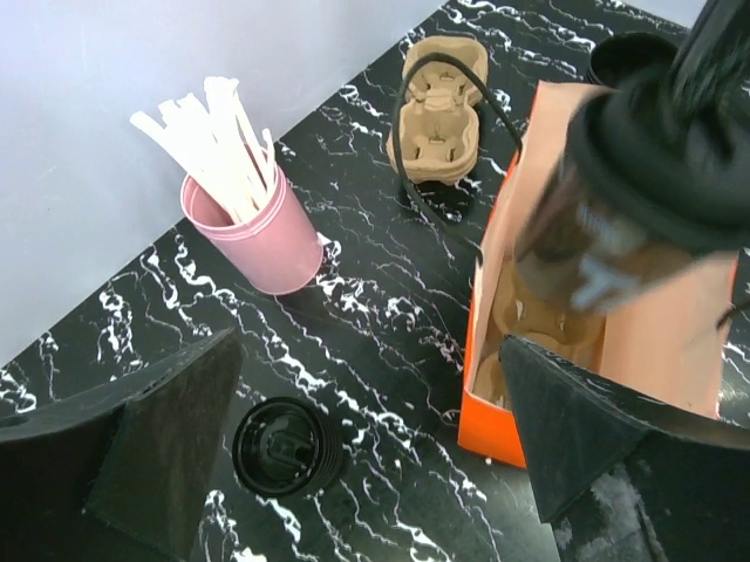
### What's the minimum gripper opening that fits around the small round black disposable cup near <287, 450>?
It measures about 10.3 cm.

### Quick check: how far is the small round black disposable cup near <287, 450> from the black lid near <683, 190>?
~37.9 cm

